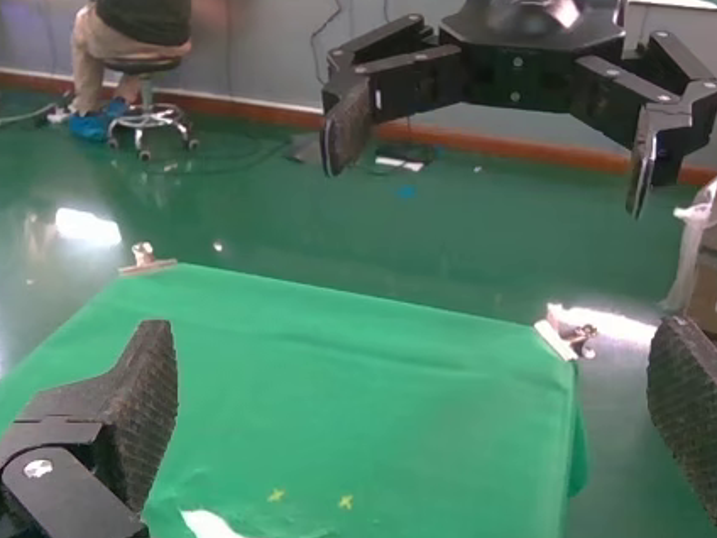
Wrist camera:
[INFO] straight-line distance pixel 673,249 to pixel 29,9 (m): 3.204
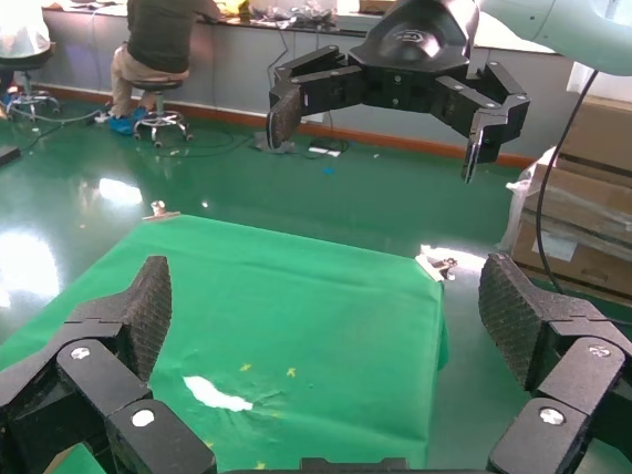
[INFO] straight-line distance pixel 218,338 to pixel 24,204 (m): 2.221
